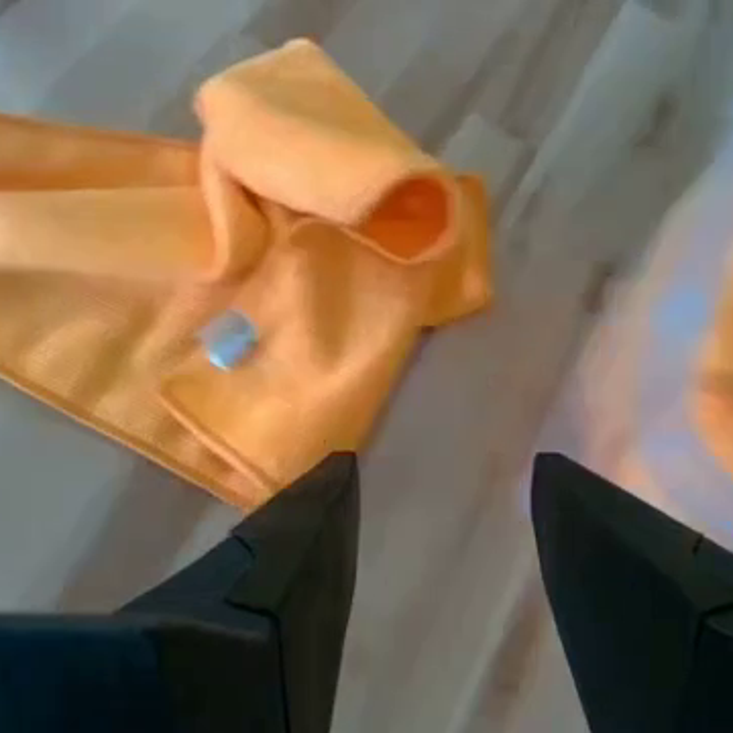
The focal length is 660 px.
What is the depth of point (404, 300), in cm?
28.8
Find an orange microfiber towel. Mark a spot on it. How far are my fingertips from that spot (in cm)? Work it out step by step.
Where the fingertips would meet: at (455, 487), depth ~ 11.0 cm
Orange microfiber towel: at (55, 243), depth ~ 27.2 cm
Forward = object depth - fingertip depth = 27.2 - 11.0 = 16.2 cm
Right of the fingertips ~ -15.0 cm
Down from the fingertips ~ -7.3 cm
Distance = sqrt(forward**2 + right**2 + down**2) = sqrt(16.2**2 + (-15.0)**2 + (-7.3)**2) = 23.3 cm
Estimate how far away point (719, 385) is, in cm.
16.7
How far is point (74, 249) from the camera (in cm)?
27.3
